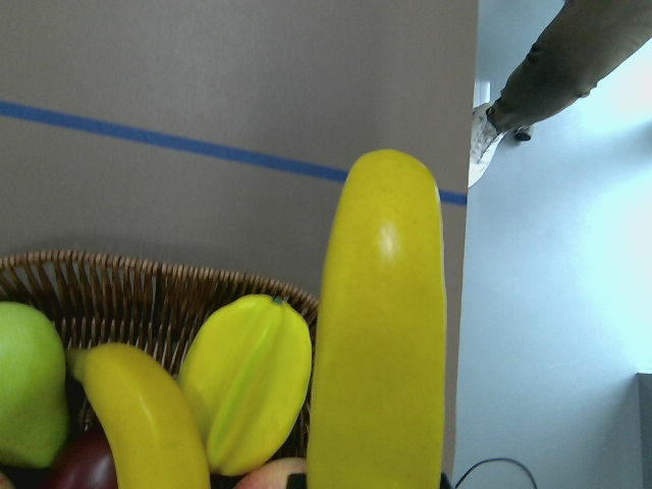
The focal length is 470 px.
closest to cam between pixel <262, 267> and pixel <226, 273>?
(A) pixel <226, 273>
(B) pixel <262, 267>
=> (A) pixel <226, 273>
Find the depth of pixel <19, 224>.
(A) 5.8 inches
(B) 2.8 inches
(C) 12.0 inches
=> (C) 12.0 inches
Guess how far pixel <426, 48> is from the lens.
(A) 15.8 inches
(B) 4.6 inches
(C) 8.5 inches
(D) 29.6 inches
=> (A) 15.8 inches
